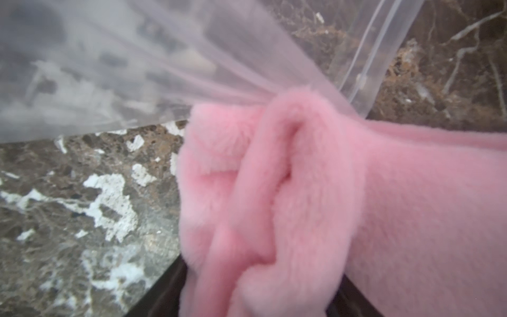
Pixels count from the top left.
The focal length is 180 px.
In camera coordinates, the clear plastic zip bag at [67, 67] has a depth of 3.8 inches.
